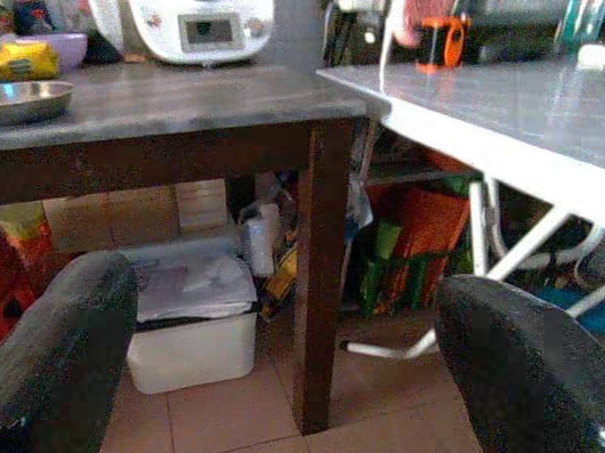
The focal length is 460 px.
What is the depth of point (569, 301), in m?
1.268
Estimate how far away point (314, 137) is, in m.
0.649
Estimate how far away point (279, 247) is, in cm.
119.8
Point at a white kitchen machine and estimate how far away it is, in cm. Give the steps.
Location: (190, 22)
Opposite edges: (135, 23), (273, 23)
Size in pixels = 273 - 135 = 138 px
Actual size ≈ 27.3 cm
Depth = focal length × actual size / size in pixels = 460 × 27.3 / 138 = 91.0 cm
